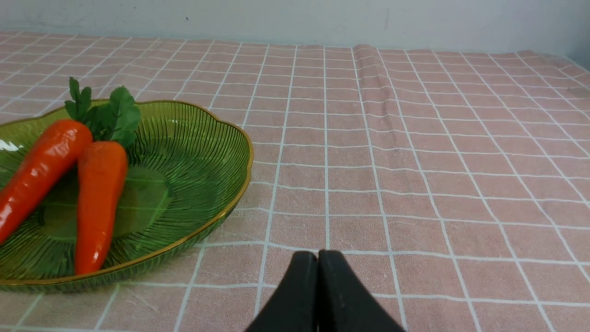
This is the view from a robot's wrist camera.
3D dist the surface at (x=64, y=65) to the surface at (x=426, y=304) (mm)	599
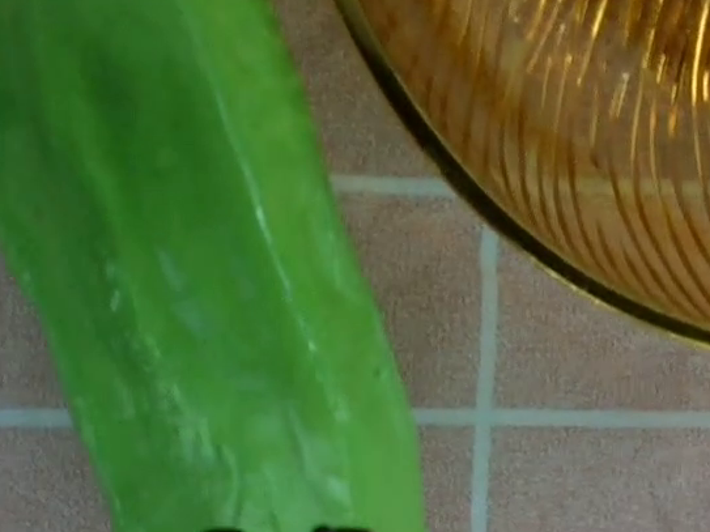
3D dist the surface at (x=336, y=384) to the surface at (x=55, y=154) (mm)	51
